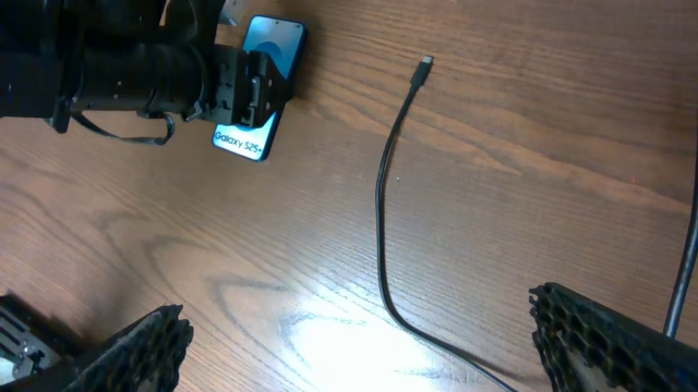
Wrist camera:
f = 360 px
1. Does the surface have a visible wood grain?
Yes, it does.
2. What's the camera's distance to the charger at [382, 196]?
~34.5 centimetres
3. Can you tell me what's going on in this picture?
A black robotic gripper is over a phone on a wooden surface, with a black cable lying nearby and two dark textured gripper fingers at the bottom edge.
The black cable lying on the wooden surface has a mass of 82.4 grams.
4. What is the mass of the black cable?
82.4 grams
5. I want to know how far the point at [165, 167] is from the camera.
~43.9 centimetres
